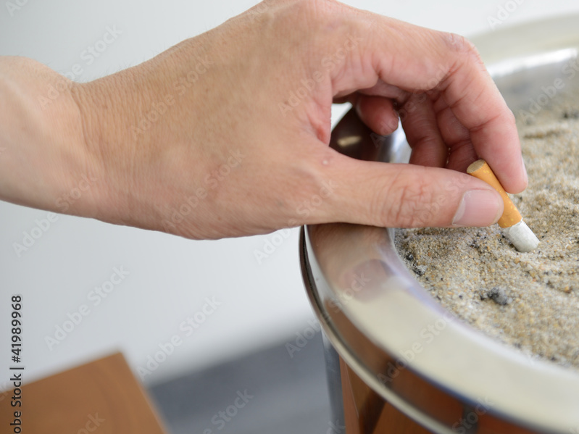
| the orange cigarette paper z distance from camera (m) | 0.253 |
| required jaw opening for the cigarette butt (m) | 0.007 |
